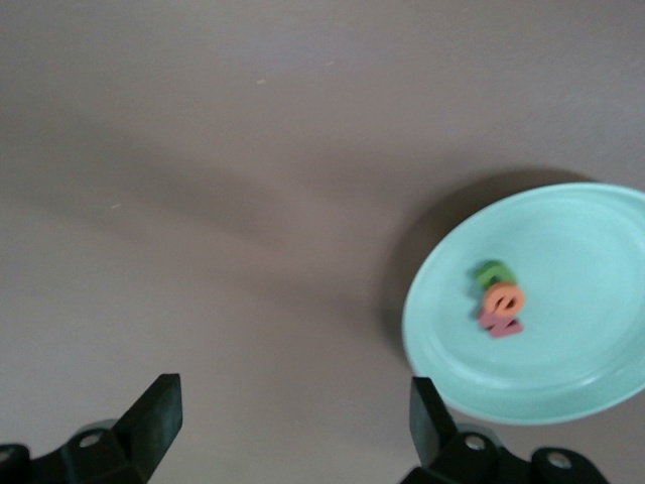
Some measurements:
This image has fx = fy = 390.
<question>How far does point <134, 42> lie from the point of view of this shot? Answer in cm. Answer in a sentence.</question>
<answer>From where the picture was taken, point <134, 42> is about 23.7 cm away.</answer>
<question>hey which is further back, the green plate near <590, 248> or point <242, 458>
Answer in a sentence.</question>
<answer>Between the green plate near <590, 248> and point <242, 458>, the one lying at greater depth is point <242, 458>.</answer>
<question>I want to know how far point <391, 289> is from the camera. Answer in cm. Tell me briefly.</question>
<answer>Measured from the camera, point <391, 289> is 29.7 cm away.</answer>
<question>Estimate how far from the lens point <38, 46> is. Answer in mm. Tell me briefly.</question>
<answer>The camera sees point <38, 46> at a depth of 242 mm.</answer>
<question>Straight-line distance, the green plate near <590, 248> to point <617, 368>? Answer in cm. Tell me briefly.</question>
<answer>The green plate near <590, 248> and point <617, 368> are 10.3 cm apart.</answer>
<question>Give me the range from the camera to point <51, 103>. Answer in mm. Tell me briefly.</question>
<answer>Point <51, 103> is at a depth of 256 mm.</answer>
